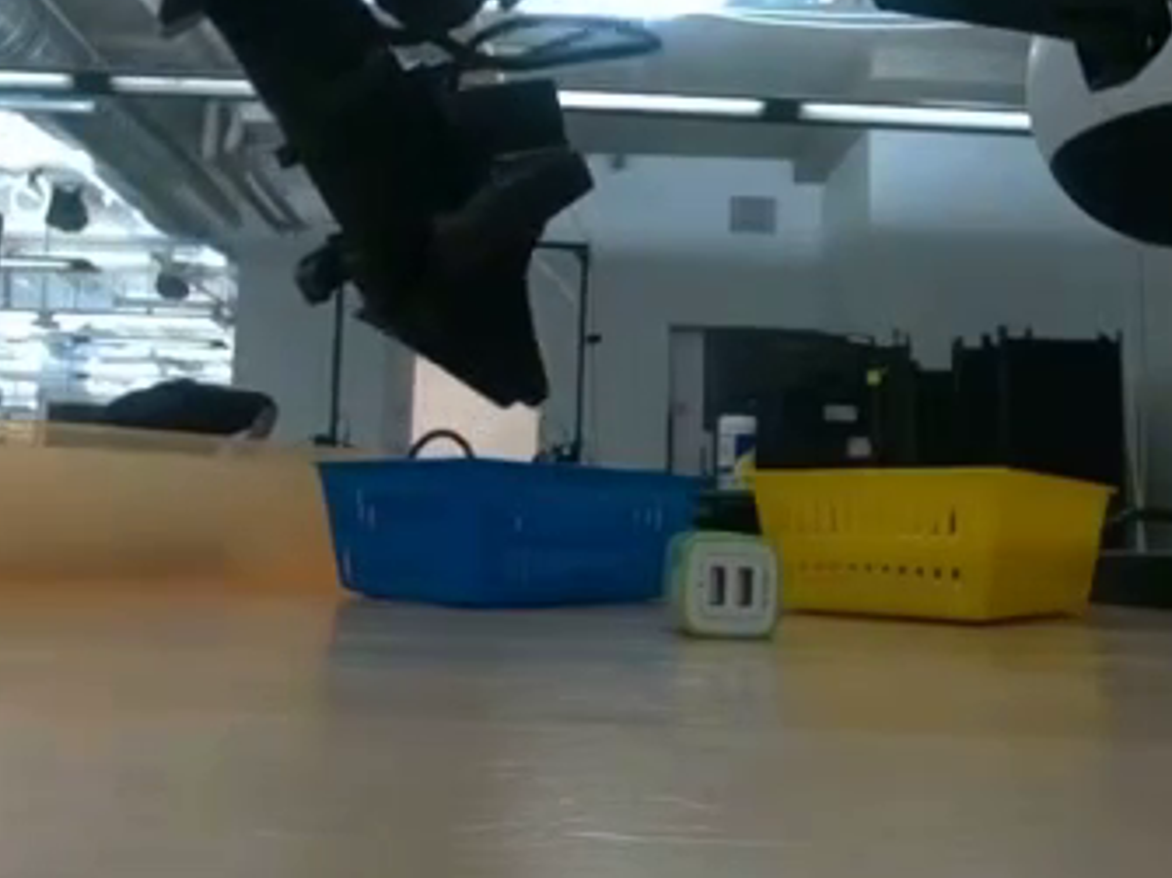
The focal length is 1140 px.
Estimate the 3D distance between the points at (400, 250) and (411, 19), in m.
0.10
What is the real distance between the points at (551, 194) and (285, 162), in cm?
12.9
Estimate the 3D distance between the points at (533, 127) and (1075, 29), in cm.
22.0
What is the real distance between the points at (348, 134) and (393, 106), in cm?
2.1
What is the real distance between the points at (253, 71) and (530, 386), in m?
0.17
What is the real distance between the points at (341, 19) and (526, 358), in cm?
15.3
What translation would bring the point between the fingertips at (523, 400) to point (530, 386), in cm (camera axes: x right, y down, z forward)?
0.4, -0.6, -1.7
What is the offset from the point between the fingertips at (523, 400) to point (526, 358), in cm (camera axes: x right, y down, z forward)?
0.2, -1.8, -2.1
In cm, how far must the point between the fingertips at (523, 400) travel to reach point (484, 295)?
5.8
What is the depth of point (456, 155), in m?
0.47
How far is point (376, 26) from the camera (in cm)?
44.8
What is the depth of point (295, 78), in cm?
43.5
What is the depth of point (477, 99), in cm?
47.1
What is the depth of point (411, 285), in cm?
49.8
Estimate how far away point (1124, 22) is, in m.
0.33
